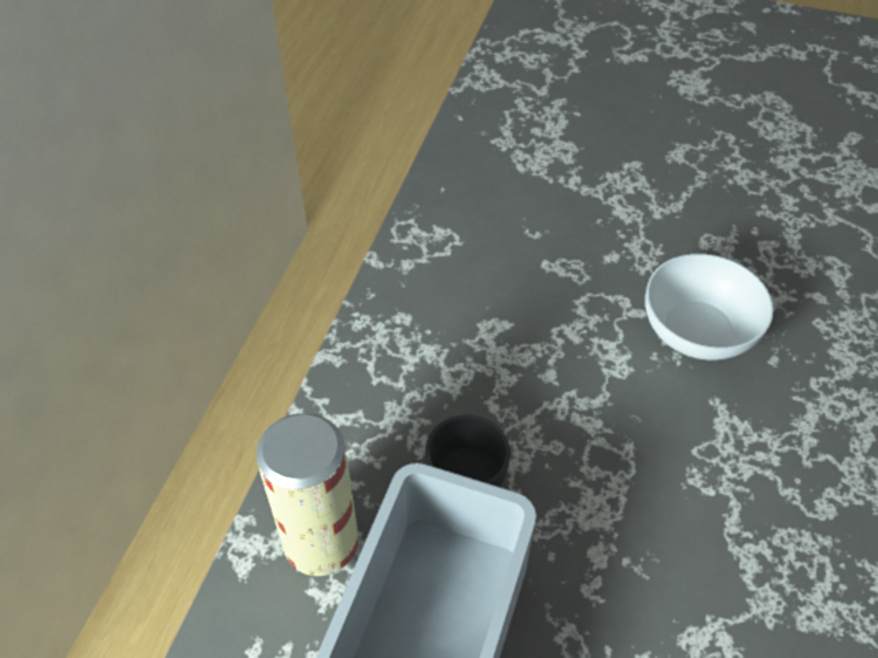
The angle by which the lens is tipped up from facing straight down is 38°.
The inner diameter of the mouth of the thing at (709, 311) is 0.10 m.
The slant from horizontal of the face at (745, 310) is 50°.
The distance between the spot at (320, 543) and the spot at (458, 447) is 0.15 m.
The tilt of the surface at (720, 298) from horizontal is 42°.
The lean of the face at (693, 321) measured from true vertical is 90°.
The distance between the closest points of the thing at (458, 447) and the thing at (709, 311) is 0.16 m.
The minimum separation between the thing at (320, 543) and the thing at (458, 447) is 0.06 m.
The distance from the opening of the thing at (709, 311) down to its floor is 0.04 m.
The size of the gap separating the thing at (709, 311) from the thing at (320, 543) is 0.28 m.
